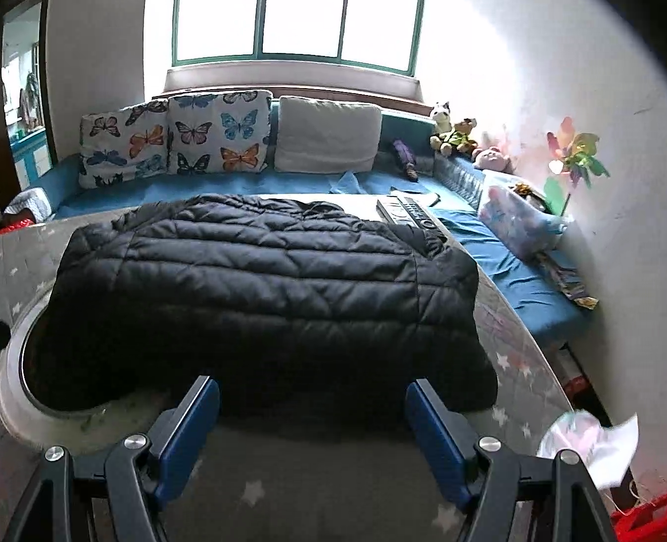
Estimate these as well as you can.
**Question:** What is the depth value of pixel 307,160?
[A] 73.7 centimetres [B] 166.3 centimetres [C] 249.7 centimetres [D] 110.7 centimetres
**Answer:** B

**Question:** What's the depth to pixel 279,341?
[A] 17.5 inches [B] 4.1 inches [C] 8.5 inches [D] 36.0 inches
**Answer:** C

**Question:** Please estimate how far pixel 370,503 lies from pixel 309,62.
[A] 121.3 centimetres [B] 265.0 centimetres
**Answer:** B

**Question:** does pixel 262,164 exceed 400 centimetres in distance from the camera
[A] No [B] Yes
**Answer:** A

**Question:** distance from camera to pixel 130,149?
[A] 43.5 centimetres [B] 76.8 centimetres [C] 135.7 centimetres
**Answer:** C

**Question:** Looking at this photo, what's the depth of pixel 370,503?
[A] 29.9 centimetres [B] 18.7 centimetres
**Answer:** B

